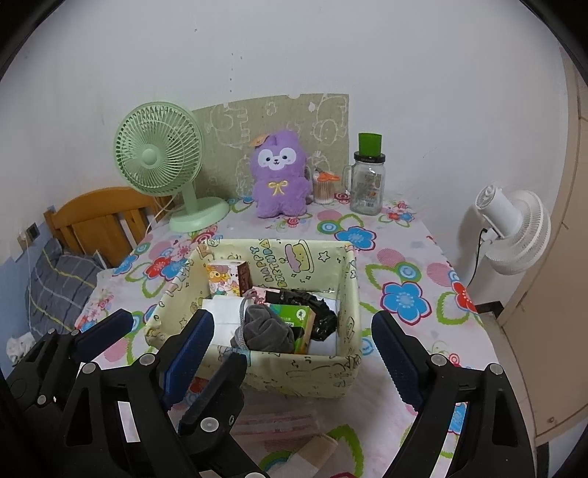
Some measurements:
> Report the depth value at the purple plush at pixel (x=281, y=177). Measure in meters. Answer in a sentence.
The depth of the purple plush at pixel (x=281, y=177) is 0.492 meters.
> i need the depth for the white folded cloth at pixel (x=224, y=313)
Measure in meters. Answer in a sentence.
Measured from the camera, the white folded cloth at pixel (x=224, y=313) is 0.244 meters away.
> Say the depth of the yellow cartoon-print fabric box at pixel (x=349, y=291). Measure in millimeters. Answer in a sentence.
The z-distance from the camera to the yellow cartoon-print fabric box at pixel (x=349, y=291) is 206 millimeters.
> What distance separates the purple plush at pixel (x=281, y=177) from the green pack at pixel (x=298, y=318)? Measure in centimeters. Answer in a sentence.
The real-world distance between the purple plush at pixel (x=281, y=177) and the green pack at pixel (x=298, y=318) is approximately 35.7 centimeters.
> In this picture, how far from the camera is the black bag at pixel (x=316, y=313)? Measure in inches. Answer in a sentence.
The distance from the camera to the black bag at pixel (x=316, y=313) is 10.1 inches.
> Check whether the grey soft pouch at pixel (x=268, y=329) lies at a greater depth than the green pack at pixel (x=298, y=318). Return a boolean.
false
